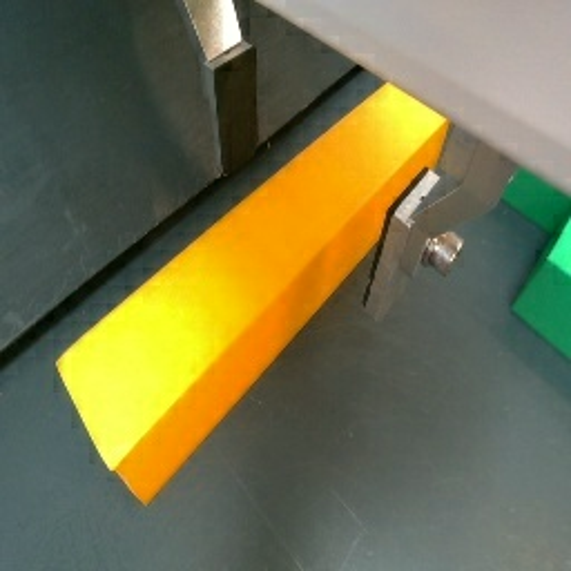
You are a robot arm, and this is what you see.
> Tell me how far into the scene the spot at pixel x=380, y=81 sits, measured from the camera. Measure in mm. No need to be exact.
263
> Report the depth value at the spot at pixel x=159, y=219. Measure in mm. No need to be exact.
180
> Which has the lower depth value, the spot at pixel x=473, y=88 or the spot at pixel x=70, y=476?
spot at pixel x=473, y=88
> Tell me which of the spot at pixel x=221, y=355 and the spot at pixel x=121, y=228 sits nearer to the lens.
spot at pixel x=221, y=355
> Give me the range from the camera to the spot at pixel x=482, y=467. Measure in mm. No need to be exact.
137
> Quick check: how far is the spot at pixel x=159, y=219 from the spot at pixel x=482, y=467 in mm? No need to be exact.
169
